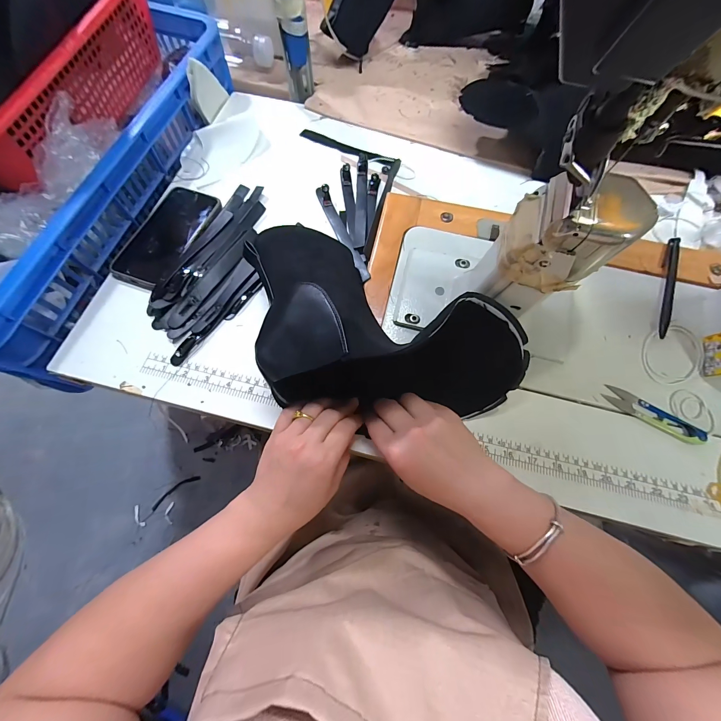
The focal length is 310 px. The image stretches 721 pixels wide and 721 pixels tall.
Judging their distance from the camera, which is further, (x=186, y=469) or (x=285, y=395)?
(x=186, y=469)

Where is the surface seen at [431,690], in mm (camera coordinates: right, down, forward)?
(40, 188, 176)

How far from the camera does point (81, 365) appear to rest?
350 mm

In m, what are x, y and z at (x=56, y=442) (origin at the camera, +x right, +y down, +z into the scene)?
(-1.033, 0.278, 1.055)

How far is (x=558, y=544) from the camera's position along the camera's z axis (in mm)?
238

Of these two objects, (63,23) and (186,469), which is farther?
(186,469)

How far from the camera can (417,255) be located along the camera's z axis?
0.385 meters

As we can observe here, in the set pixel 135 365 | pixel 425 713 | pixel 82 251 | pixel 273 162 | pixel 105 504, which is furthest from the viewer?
pixel 105 504

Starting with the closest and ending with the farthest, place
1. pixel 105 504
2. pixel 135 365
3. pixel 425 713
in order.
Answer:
pixel 425 713
pixel 135 365
pixel 105 504

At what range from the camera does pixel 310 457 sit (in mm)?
259

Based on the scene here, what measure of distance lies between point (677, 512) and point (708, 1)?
1.316 ft

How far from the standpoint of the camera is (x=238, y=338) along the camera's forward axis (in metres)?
0.364

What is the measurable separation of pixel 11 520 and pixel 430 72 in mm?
1573

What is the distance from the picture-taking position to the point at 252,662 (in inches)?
6.93

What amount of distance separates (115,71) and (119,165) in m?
0.180

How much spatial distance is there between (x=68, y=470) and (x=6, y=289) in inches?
40.50

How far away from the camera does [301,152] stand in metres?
0.481

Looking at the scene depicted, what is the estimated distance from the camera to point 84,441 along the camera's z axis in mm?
1070

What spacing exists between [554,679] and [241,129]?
27.38 inches

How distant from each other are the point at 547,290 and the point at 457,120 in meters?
0.438

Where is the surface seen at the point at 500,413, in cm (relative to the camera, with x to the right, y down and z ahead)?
(15.3, 5.8, 33.9)

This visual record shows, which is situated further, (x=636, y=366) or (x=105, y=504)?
(x=105, y=504)

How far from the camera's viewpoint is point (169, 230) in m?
0.505
